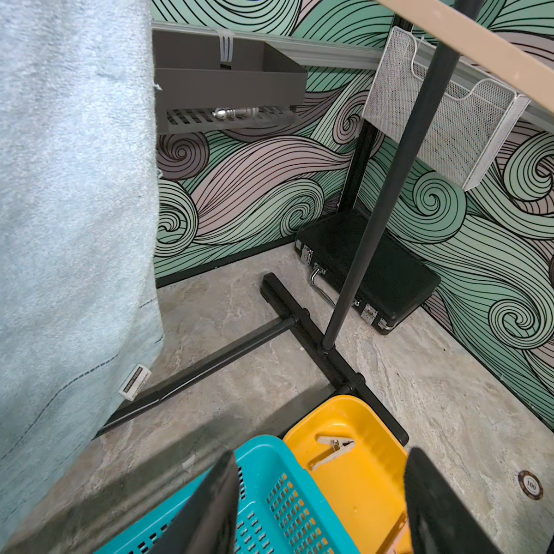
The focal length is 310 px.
Question: How should the TCP move, along its own three axes, to reach the light-blue terry towel at pixel [3, 239]?
Answer: Looks like 148 millimetres left, 40 millimetres up and 75 millimetres forward.

